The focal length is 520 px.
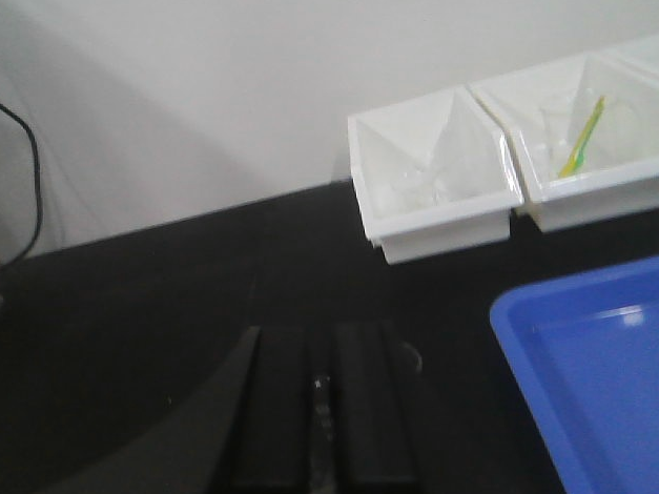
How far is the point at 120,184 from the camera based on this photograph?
0.806 metres

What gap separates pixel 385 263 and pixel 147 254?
1.228 ft

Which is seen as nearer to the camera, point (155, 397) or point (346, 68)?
point (155, 397)

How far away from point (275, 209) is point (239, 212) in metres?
0.066

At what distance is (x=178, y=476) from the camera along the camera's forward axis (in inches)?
2.53

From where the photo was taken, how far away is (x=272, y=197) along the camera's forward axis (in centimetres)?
80.7

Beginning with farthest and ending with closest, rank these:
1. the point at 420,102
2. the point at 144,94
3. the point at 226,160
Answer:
1. the point at 226,160
2. the point at 144,94
3. the point at 420,102

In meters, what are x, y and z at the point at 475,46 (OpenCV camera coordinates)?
(0.195, -0.267, 0.690)

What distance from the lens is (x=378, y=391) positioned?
0.089 m

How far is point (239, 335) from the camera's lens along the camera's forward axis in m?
0.539

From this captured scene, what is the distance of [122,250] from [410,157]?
1.487 feet

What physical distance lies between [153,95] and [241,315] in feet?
1.214

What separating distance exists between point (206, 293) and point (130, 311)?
99 millimetres

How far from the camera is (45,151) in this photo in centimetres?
77.9

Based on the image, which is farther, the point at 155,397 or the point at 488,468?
the point at 155,397

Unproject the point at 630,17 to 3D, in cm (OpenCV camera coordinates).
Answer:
(38.5, -29.5, 66.5)

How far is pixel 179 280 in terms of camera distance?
2.192ft

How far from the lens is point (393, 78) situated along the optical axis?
2.342ft

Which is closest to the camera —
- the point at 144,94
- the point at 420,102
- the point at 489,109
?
the point at 489,109

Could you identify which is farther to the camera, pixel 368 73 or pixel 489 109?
pixel 368 73

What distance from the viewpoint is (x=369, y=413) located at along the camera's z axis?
84 mm

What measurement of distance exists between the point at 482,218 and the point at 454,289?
80mm

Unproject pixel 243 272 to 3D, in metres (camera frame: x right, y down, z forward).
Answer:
(-0.106, 0.032, 0.641)
